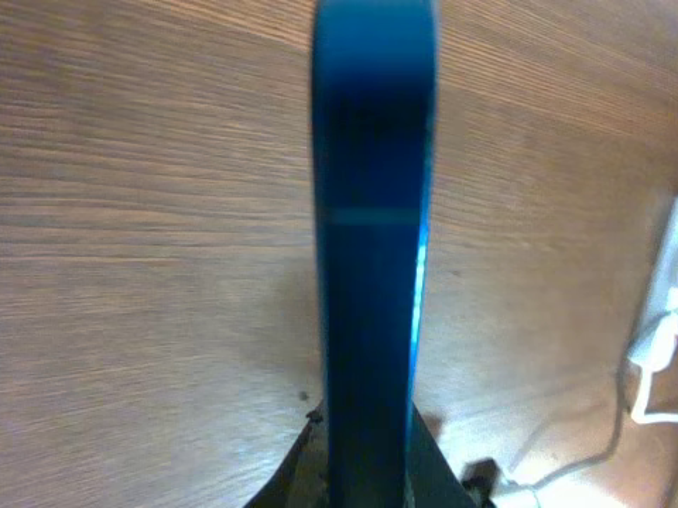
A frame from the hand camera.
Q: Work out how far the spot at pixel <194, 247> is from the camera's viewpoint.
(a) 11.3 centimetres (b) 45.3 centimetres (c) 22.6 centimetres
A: c
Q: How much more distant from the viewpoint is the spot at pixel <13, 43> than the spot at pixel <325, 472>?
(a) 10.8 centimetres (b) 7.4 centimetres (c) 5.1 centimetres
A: a
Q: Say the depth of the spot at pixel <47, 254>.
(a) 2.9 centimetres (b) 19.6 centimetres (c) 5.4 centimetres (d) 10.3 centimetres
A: b
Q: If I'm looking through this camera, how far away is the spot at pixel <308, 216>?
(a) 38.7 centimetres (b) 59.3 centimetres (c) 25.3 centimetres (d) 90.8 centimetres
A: c
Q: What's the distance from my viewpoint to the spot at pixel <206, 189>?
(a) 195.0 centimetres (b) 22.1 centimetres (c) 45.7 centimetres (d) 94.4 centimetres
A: b
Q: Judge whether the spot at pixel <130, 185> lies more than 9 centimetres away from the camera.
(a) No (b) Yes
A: b
